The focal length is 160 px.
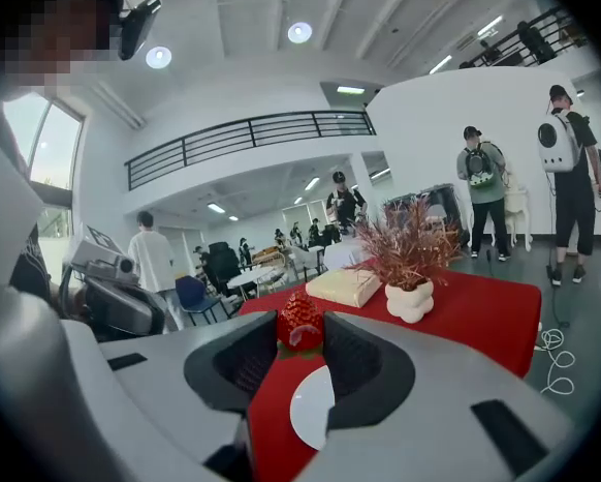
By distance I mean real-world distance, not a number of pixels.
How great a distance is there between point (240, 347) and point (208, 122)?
425.0cm

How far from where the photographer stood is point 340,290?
45.5 cm

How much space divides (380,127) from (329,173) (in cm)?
179.6

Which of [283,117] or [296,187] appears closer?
[283,117]

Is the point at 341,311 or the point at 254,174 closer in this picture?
the point at 341,311

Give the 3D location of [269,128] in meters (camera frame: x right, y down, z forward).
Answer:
(-0.696, -2.460, 2.951)

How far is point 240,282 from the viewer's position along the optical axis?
1.438m

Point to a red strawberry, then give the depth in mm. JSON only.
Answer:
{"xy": [299, 319], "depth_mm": 102}

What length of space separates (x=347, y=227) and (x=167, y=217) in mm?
4576

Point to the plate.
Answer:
(311,410)

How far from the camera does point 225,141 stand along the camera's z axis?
2.794m

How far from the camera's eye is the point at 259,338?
3.31 inches

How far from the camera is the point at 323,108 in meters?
3.112

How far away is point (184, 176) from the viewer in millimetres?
2597

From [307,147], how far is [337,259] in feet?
8.274

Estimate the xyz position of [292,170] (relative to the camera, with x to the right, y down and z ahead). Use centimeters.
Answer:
(-18.5, -167.2, 348.7)

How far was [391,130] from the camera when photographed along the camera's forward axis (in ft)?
8.942

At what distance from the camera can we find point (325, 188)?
5.264 m

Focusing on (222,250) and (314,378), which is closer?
(314,378)
